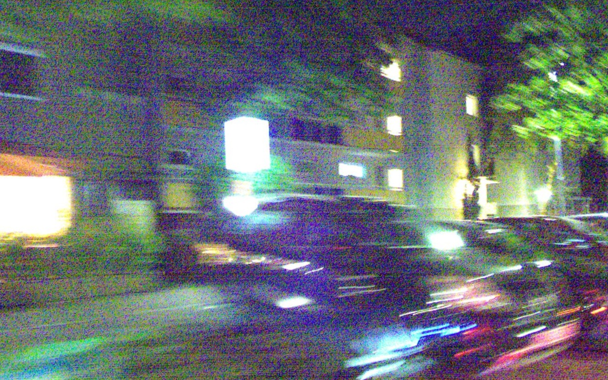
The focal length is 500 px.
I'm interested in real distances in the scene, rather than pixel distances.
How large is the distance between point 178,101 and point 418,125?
553 inches

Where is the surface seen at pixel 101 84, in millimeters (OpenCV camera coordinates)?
(-1439, -722, 3533)

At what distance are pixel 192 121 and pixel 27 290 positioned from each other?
784 cm

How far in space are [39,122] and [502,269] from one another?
12777mm

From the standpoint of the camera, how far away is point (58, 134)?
13.5 m

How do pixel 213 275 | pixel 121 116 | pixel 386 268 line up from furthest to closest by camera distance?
pixel 121 116, pixel 213 275, pixel 386 268

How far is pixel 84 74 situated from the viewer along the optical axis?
130 inches

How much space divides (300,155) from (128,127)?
9448 millimetres

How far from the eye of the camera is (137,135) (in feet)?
50.2

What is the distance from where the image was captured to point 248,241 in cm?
603

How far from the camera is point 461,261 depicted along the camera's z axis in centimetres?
426

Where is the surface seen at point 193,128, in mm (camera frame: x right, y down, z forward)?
(-3883, -2057, 17600)

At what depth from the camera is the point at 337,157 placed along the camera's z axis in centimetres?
2482

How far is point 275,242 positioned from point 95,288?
513 centimetres

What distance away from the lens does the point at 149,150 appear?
1547 cm

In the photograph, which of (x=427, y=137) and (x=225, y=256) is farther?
(x=427, y=137)

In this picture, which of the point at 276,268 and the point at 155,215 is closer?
the point at 276,268

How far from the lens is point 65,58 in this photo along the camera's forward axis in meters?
3.28

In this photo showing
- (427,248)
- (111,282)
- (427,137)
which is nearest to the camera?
(427,248)

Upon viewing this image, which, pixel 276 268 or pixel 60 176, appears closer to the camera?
pixel 276 268

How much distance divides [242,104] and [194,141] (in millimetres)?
5178

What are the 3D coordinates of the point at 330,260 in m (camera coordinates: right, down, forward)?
(0.25, 0.65, 4.82)

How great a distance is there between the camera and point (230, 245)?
607 cm
